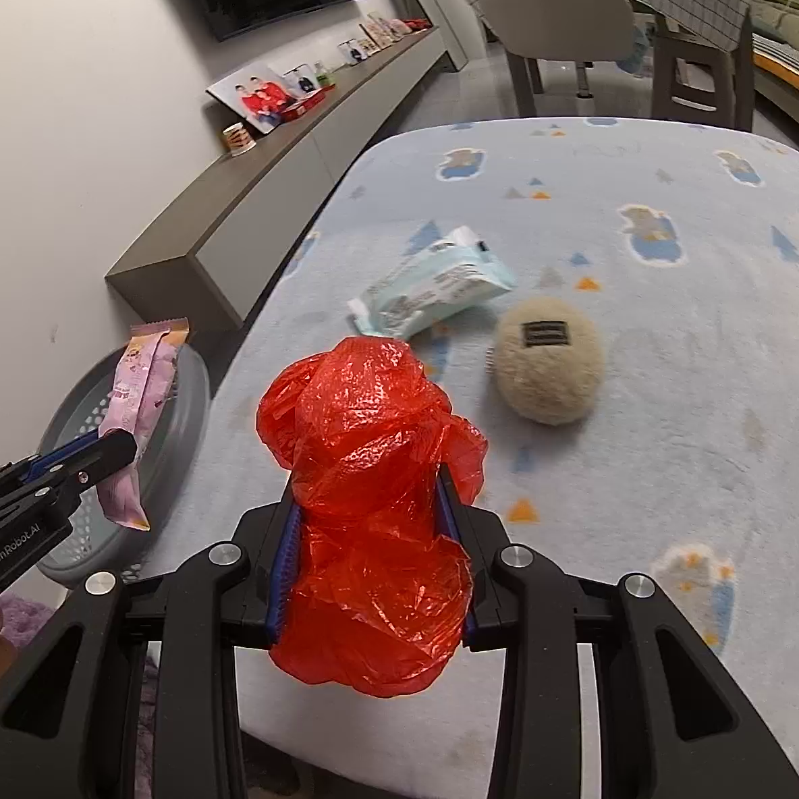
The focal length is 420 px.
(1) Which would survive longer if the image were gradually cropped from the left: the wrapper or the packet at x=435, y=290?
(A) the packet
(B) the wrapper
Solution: (A)
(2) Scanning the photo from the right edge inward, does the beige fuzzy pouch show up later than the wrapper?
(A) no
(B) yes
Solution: (A)
